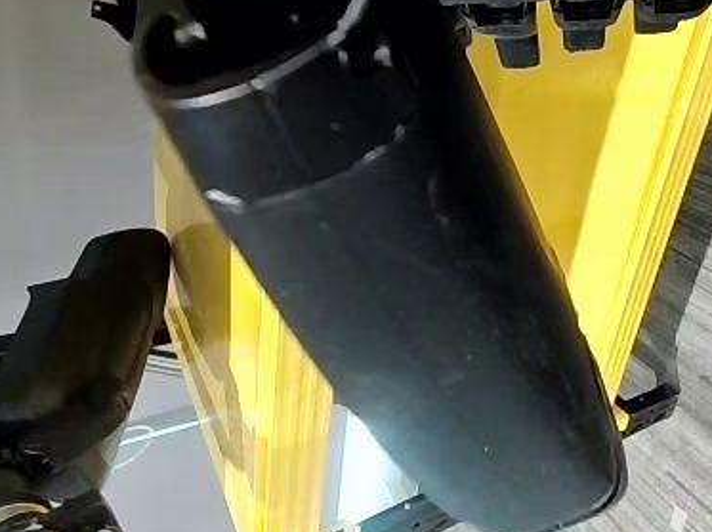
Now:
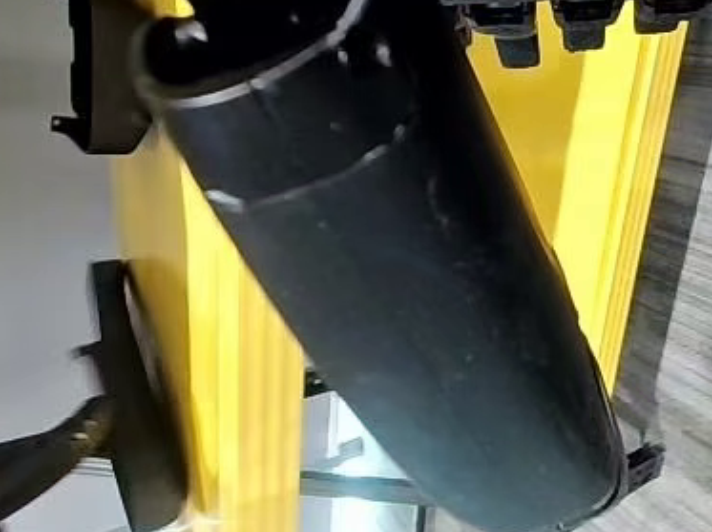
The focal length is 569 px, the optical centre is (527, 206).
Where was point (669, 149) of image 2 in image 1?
out of view
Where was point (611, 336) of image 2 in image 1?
[643, 275]
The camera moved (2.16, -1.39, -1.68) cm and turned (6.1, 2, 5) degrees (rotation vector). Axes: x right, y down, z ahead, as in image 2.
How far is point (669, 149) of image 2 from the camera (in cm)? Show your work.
Same point in image 1: out of view, so can't triangulate
Depth by eye ≈ 79.7 cm
